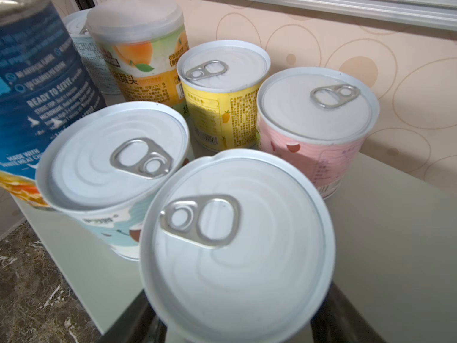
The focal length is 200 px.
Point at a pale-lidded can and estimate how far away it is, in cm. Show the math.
Position in the image: (318, 108)
Opposite edges: (259, 91), (359, 149)
Apparent span = sqrt((359 - 259)**2 + (149 - 91)**2) = 116 px
True span ~ 7.1 cm
Distance = focal length * true span / apparent span = 200 * 7.1 / 116 = 12.2 cm
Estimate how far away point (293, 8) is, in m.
0.305
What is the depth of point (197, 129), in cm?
17.7
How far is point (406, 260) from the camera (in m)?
0.127
